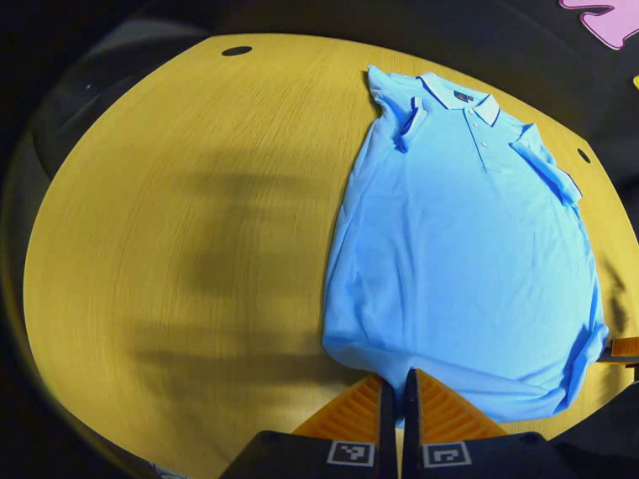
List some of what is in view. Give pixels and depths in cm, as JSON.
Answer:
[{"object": "wooden table", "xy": [185, 222], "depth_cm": 20.9}, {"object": "light blue polo shirt", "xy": [463, 239], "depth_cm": 22.9}]

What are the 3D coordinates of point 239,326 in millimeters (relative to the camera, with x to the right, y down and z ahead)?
(-61, 67, 178)

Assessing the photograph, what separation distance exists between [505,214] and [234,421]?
35.4 centimetres

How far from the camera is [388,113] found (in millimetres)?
289

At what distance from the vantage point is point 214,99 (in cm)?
28.9

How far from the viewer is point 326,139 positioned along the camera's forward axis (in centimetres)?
27.1

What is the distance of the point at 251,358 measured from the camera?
0.551 feet

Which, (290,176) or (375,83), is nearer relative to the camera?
(290,176)

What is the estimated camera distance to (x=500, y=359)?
0.582 ft

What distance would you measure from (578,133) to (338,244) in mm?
873

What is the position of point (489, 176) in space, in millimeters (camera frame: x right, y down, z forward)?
(207, -96, 280)

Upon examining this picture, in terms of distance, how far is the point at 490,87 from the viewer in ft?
1.434

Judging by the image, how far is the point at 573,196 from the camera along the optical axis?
0.891 ft

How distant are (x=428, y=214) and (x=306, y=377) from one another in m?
0.193

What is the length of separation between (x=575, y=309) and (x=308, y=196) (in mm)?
354

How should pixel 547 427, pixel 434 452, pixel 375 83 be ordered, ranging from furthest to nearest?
pixel 375 83
pixel 547 427
pixel 434 452

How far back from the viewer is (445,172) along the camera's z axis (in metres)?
0.268

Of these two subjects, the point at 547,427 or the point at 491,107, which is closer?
the point at 547,427
